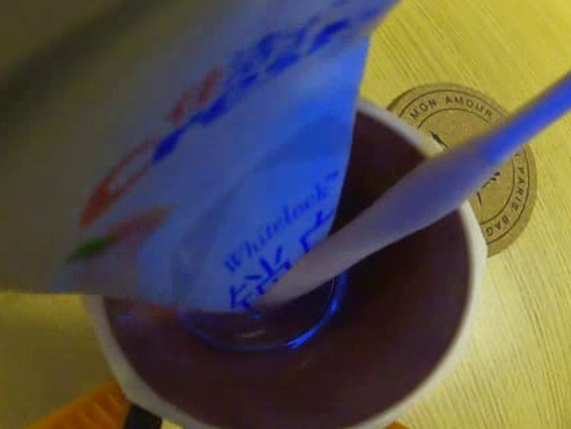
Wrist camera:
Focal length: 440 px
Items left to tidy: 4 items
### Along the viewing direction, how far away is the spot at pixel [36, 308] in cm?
~15.9 centimetres

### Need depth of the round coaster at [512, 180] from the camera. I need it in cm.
~20.5 centimetres

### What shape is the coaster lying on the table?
Round, like a disc

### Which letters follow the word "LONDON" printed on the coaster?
It says "PARIS", not "LONDON"

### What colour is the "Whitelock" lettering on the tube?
Blue

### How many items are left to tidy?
There are 4 items left to tidy.

